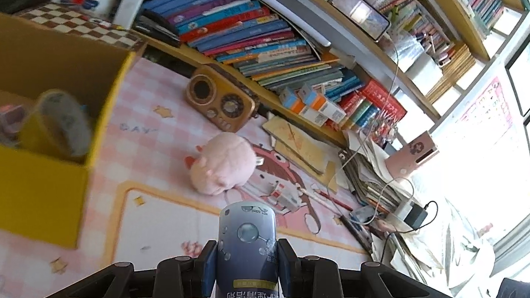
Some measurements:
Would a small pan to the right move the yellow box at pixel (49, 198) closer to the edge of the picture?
yes
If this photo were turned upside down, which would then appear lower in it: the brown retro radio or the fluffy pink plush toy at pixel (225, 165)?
the brown retro radio
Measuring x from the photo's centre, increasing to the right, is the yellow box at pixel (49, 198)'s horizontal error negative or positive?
negative
